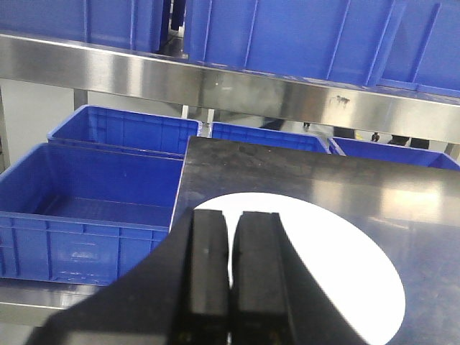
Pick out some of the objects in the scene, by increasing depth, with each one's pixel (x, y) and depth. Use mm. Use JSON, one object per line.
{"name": "white oval plate", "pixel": [360, 280], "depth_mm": 304}
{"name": "blue plastic crate", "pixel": [142, 25], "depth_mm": 518}
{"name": "blue plastic crate", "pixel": [346, 41], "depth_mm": 562}
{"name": "blue plastic crate", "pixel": [425, 55], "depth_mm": 671}
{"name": "blue plastic crate", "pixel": [68, 214], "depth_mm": 990}
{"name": "blue plastic crate", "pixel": [89, 126], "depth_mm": 1173}

